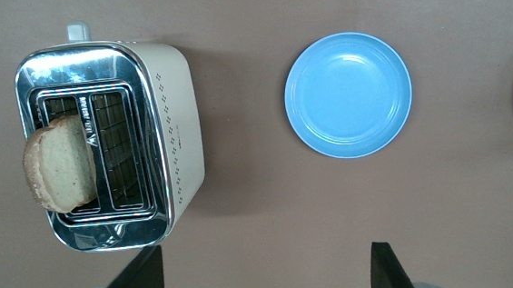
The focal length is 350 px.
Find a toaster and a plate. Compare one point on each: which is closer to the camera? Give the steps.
Toaster: at (130, 89), depth ~ 38.5 cm
Plate: at (348, 89), depth ~ 56.0 cm
Depths: 38.5 < 56.0
Answer: toaster
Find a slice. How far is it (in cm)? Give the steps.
Position in the image: (57, 162)
Edge pixels: (46, 128), (73, 208)
Size in pixels = sqrt((73 - 46)**2 + (208 - 128)**2) = 84 px
Physical size ~ 9.5 cm
Distance = focal length * physical size / size in pixels = 350 * 9.5 / 84 = 39.6 cm
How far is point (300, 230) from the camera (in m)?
0.618
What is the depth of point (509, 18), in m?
0.549
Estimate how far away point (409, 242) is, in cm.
62.4
